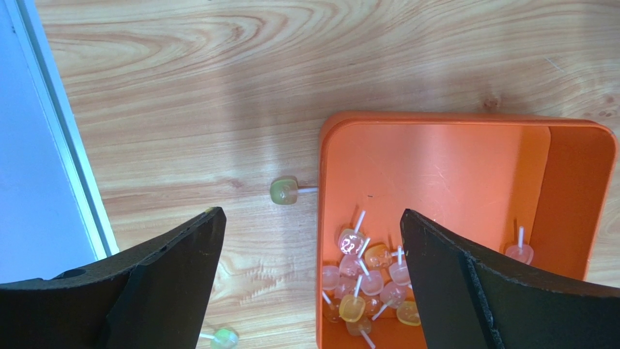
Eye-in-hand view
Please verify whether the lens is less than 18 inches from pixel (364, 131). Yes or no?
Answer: Yes.
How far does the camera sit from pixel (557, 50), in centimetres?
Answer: 23.2 centimetres.
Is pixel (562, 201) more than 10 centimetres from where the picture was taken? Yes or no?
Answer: Yes.
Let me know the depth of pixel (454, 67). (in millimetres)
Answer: Its depth is about 235 millimetres.
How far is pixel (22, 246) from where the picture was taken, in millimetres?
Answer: Somewhere near 283 millimetres.
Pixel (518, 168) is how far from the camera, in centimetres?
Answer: Maybe 25.4 centimetres.
